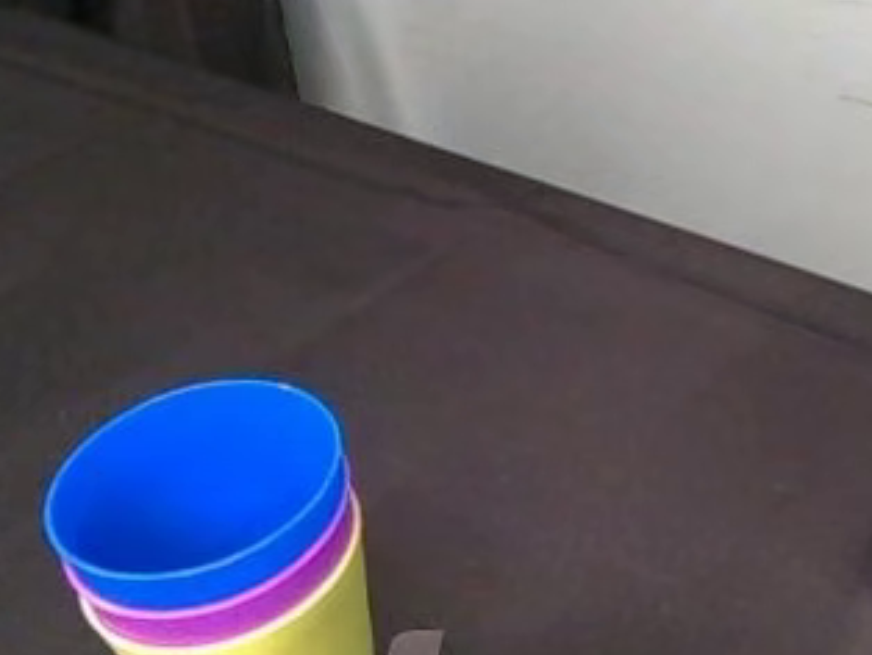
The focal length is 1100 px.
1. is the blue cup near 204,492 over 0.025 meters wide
Yes.
